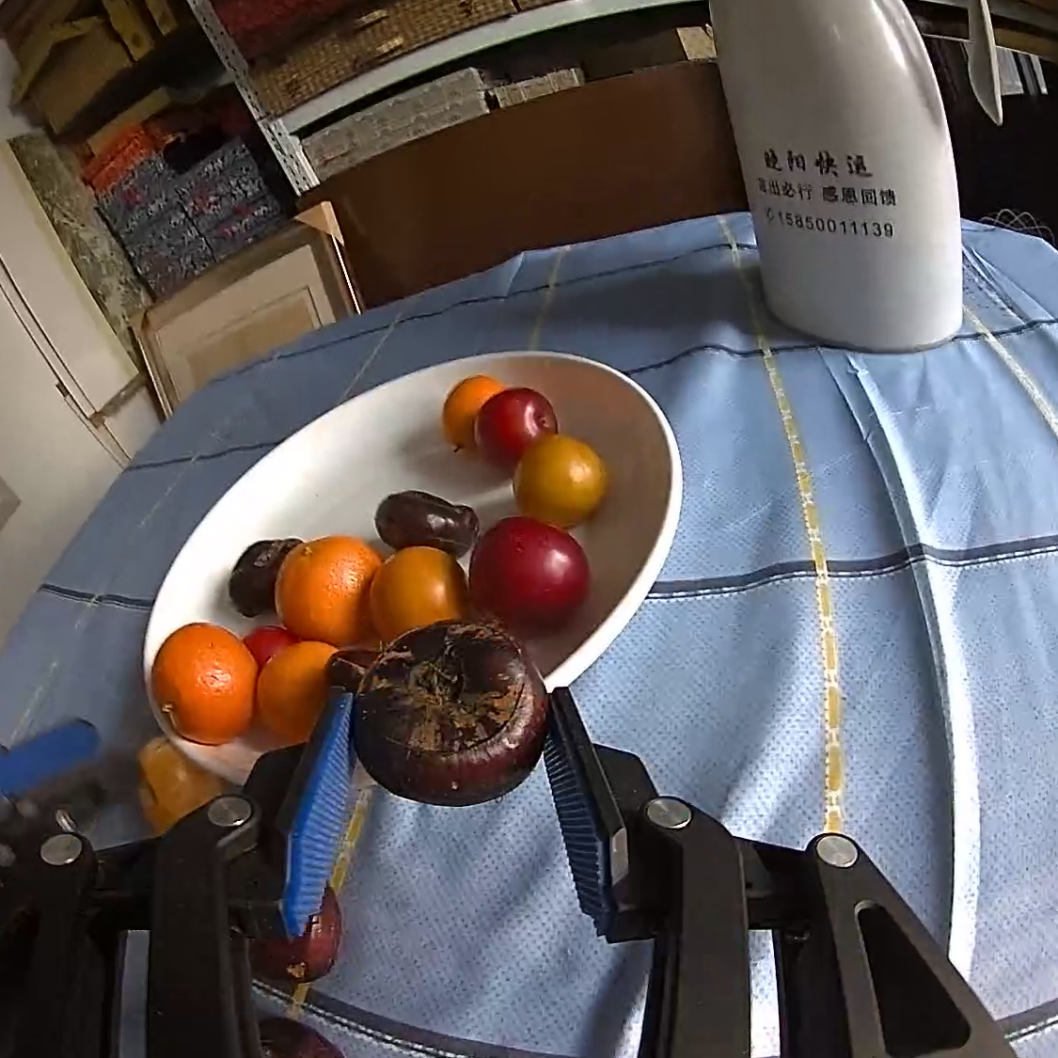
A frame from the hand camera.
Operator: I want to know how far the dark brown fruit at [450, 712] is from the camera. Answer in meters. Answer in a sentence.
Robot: The distance between the lens and the dark brown fruit at [450, 712] is 0.111 m.
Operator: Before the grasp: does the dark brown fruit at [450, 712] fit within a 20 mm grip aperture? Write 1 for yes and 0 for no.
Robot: 0
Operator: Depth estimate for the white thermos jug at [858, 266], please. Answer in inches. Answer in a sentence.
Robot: The white thermos jug at [858, 266] sits 8.6 in from the camera.
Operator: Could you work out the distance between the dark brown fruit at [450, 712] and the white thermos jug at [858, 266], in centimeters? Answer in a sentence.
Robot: A straight line from the dark brown fruit at [450, 712] to the white thermos jug at [858, 266] would be 30.0 cm long.
